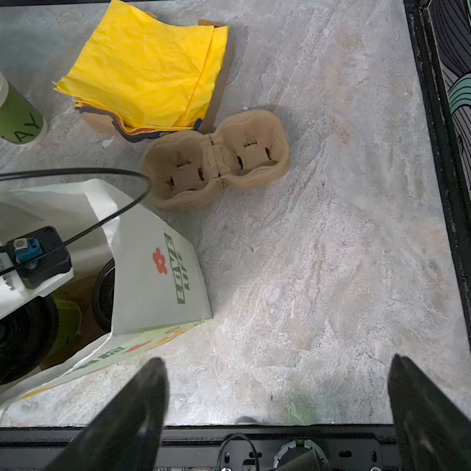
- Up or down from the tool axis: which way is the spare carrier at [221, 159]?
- Shift down.
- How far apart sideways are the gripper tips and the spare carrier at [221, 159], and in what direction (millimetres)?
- It's 78 millimetres left.
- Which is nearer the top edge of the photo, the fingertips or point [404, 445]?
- The fingertips are nearer the top of the photo than point [404, 445].
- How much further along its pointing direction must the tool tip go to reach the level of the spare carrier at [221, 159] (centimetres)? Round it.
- 36 centimetres from the fingertips.
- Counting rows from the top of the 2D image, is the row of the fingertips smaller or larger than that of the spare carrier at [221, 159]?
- The row number is larger for the fingertips.
